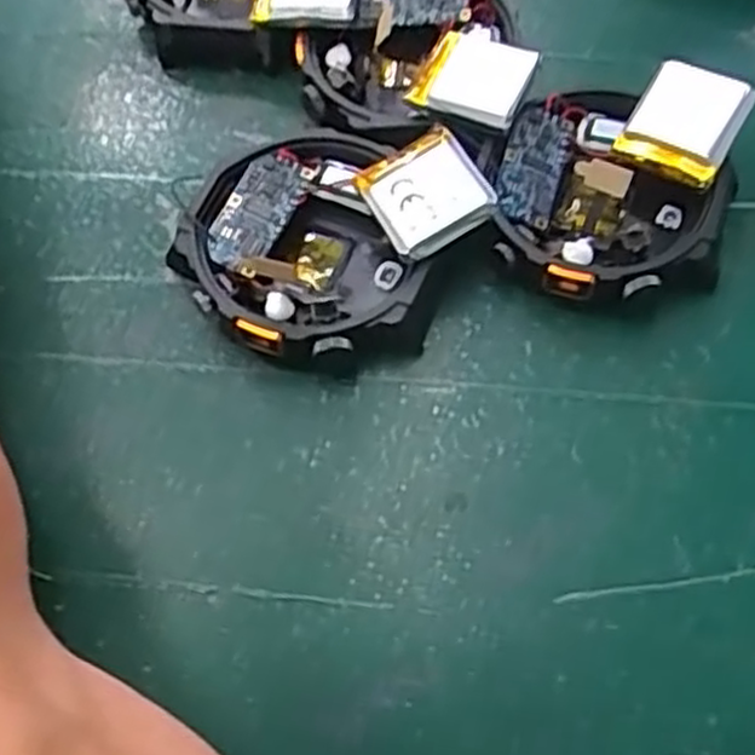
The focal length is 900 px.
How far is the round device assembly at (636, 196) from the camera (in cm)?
18.0
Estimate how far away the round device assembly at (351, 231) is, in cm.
17.8
